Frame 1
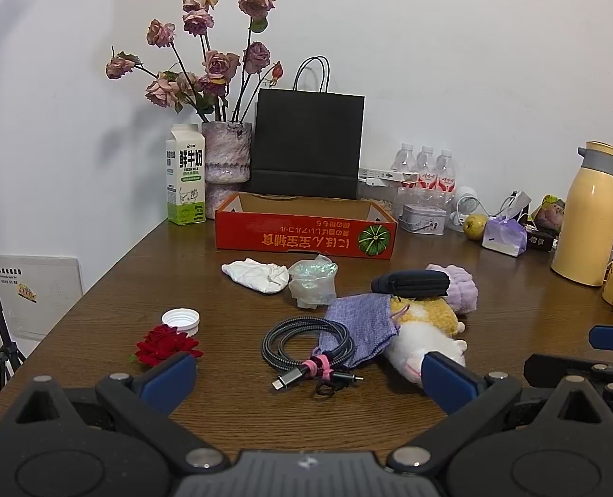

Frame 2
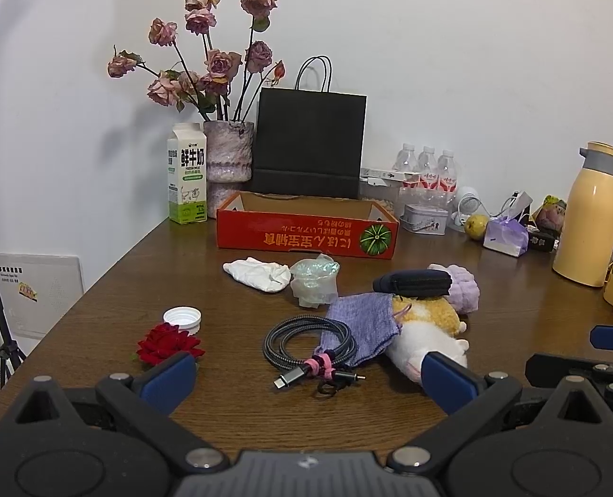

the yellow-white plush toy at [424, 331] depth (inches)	12
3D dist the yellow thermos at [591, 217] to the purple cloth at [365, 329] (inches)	24
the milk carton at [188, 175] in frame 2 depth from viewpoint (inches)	30
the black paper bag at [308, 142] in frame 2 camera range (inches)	32
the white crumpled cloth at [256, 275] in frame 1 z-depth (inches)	20
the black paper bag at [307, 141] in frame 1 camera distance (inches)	32
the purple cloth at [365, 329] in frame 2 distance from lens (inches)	13
